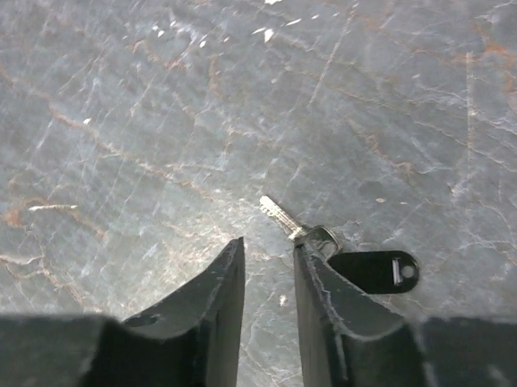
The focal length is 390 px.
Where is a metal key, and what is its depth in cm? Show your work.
Pixel: (318, 235)
Edge pixels: (260, 208), (340, 250)
Span in the image = sqrt((340 - 260)^2 + (250 - 208)^2) = 90 px
Real span: about 5.0 cm
Depth = focal length * real span / span in the image = 390 * 5.0 / 90 = 21.7 cm
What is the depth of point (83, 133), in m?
0.248
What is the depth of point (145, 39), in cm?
25.3
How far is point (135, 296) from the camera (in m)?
0.222
